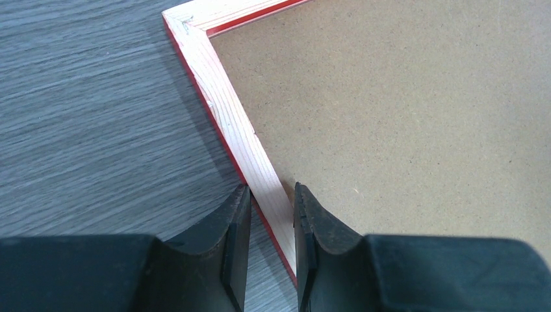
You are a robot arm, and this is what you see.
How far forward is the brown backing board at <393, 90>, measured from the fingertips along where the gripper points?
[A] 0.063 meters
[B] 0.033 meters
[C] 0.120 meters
A
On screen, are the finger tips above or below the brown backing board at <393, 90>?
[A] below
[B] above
A
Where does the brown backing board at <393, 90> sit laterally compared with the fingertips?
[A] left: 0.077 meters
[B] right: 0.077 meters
B
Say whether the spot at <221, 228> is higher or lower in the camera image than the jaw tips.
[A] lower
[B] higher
A
